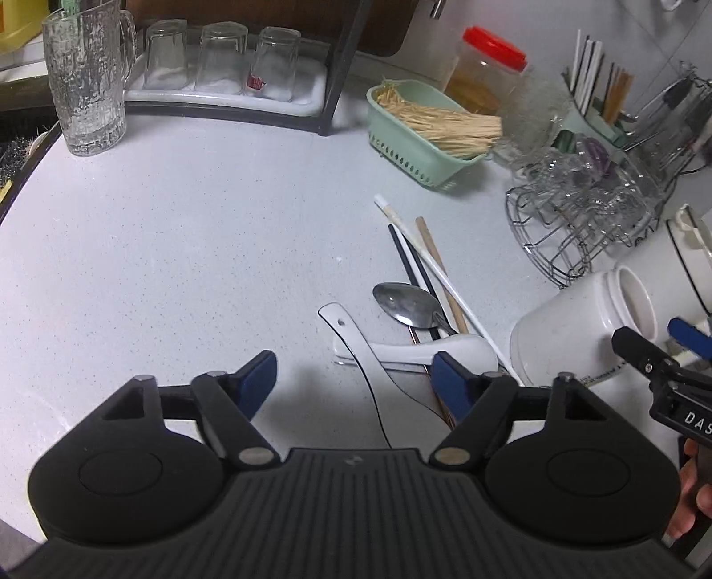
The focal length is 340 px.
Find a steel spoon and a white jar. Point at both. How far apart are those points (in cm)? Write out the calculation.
Steel spoon: at (409, 304), depth ~ 26.7 cm
White jar: at (567, 334), depth ~ 21.9 cm
Gap across the image ~ 12.4 cm
Depth gap = 26.7 - 21.9 = 4.8 cm
Total distance = sqrt(gap across the image**2 + depth gap**2) = sqrt(12.4**2 + 4.8**2) = 13.3 cm
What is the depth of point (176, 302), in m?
0.213
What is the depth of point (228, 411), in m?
0.075
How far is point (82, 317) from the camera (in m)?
0.180
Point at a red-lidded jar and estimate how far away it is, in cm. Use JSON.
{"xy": [490, 65], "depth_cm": 32.5}
